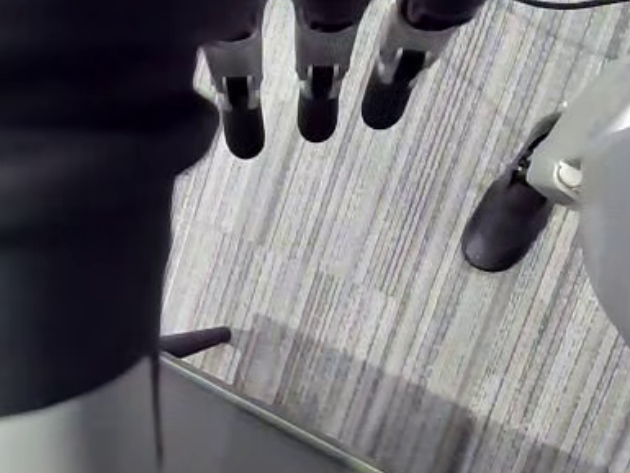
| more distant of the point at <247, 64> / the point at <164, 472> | the point at <164, 472> |
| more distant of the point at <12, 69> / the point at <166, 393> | the point at <166, 393> |
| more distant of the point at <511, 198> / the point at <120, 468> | the point at <511, 198> |
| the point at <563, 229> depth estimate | 578 millimetres |
